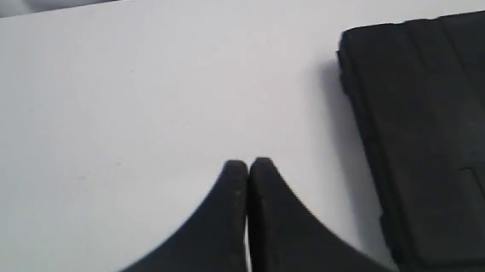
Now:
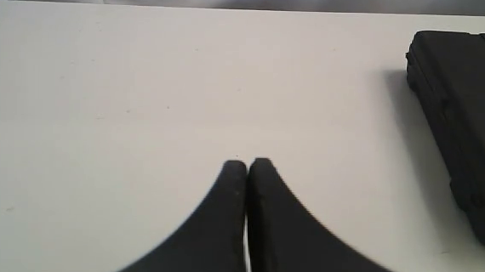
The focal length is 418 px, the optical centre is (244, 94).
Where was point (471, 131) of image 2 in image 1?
[391, 178]
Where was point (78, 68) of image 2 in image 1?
[17, 129]
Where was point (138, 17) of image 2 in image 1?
[59, 32]
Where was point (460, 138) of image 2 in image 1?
[383, 179]
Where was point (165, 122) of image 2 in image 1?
[118, 188]
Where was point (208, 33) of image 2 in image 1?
[138, 43]
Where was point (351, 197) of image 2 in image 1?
hidden
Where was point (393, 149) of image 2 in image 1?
[330, 173]
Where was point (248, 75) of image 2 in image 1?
[187, 100]
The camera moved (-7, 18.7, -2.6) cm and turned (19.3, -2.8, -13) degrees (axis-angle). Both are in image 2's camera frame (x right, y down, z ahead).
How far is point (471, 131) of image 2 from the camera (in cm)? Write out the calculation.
In image 1: (391, 178)
Lens distortion: small
Corrected for the turn = (391, 178) rotated by (-19.3, 2.8, 13) degrees = (395, 386)
Parallax in y = 386 - 131 = 255 px
Pixels from centre = 386 - 94 = 292 px
Depth = (focal length * move down - pixels from centre * move ahead) / parallax = (418 * 18.7 - 292 * (-2.6)) / 255 = (7816.6 - (-759.2)) / 255 = 8575.8 / 255 = 33.6 cm
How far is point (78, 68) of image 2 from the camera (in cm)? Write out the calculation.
In image 1: (17, 129)
Lens distortion: small
Corrected for the turn = (17, 129) rotated by (-19.3, 2.8, 13) degrees = (10, 222)
Parallax in y = 222 - 68 = 154 px
Pixels from centre = 222 - 94 = 128 px
Depth = (focal length * move down - pixels from centre * move ahead) / parallax = (418 * 18.7 - 128 * (-2.6)) / 154 = (7816.6 - (-332.8)) / 154 = 8149.4 / 154 = 52.9 cm
